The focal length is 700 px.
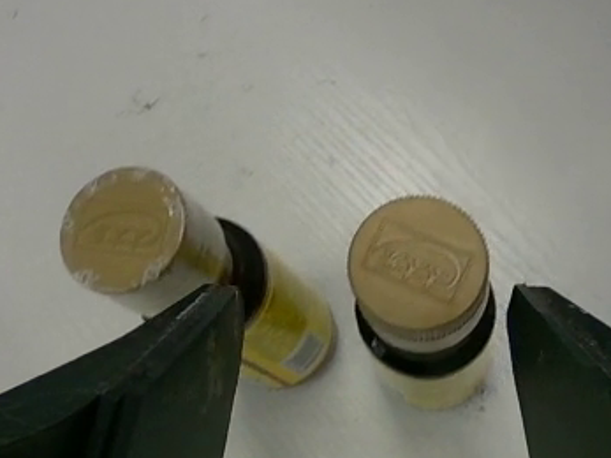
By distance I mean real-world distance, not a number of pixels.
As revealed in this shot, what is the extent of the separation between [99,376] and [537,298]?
77mm

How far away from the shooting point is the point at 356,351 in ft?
0.917

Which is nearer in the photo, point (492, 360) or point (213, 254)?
point (213, 254)

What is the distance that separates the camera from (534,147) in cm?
29.0

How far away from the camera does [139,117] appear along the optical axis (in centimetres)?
33.0

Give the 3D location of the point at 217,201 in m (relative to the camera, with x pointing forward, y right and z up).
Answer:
(0.310, -0.038, 0.012)

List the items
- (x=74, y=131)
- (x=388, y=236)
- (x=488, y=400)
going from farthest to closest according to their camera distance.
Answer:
(x=74, y=131), (x=488, y=400), (x=388, y=236)

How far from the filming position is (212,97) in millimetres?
326

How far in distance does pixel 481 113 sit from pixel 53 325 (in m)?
0.206

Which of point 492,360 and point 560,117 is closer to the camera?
point 492,360

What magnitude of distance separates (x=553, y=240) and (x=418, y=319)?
166 millimetres

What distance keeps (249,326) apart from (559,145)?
0.551 feet

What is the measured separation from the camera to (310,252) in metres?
0.295

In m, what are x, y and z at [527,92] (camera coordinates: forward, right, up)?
(0.298, 0.098, 0.060)

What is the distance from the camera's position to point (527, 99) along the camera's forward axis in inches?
11.69

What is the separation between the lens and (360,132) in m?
0.307

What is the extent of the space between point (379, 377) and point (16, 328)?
0.157 m

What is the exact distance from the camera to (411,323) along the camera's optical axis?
0.132m

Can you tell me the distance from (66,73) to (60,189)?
61 millimetres

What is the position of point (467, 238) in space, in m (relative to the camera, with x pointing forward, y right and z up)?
(0.135, 0.032, -0.002)

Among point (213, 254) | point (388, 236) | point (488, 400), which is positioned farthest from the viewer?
point (488, 400)

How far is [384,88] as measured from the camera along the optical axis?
1.021ft

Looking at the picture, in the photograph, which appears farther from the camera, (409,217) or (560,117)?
(560,117)
